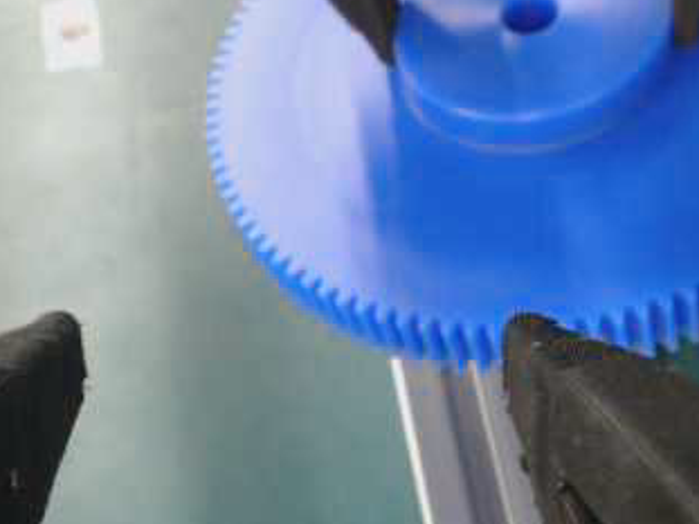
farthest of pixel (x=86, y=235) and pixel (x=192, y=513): pixel (x=86, y=235)
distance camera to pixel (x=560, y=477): 13.5 centimetres
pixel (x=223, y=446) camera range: 35.1 centimetres
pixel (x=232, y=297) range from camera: 37.5 centimetres
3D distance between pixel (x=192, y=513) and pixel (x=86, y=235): 9.1 centimetres
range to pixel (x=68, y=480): 35.2 centimetres
